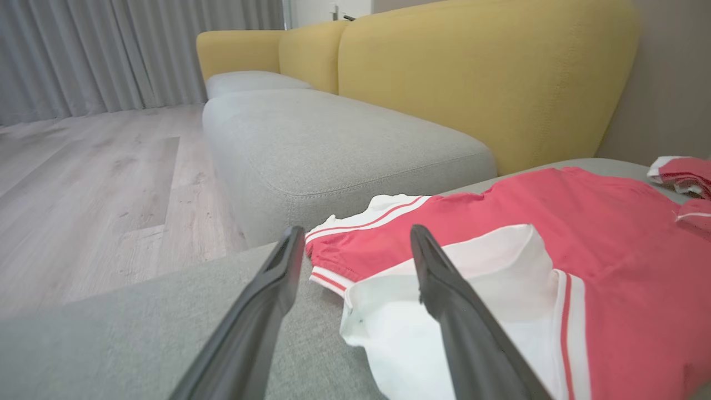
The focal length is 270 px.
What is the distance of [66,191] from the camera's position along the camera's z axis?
1.131 meters

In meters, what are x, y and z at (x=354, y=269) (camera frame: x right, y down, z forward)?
(-0.001, 0.042, 0.196)

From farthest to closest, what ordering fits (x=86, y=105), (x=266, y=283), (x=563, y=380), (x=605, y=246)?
(x=86, y=105) → (x=605, y=246) → (x=563, y=380) → (x=266, y=283)

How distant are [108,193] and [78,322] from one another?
1270 millimetres

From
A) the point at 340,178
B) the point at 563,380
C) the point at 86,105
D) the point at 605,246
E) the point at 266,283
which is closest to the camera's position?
the point at 266,283

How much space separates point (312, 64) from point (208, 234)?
48.93 inches

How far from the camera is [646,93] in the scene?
0.620 m

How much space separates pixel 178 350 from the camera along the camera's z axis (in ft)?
0.518

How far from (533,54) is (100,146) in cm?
226.9

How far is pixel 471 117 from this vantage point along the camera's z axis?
72.8cm

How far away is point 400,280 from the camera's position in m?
0.164

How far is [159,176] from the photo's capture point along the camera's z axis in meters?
1.261

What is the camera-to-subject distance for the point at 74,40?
2.225m

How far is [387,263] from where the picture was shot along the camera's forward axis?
206 mm

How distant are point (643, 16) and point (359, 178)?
2.621ft

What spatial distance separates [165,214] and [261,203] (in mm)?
745

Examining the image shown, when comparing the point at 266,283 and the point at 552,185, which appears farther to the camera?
the point at 552,185

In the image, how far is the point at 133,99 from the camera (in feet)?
8.557

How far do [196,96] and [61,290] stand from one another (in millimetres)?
2793

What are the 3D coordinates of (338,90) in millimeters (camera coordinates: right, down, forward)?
(-89, -645, 1445)

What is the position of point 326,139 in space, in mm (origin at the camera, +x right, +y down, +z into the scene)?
(-59, -150, 563)

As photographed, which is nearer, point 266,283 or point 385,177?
point 266,283

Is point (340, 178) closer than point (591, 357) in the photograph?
No
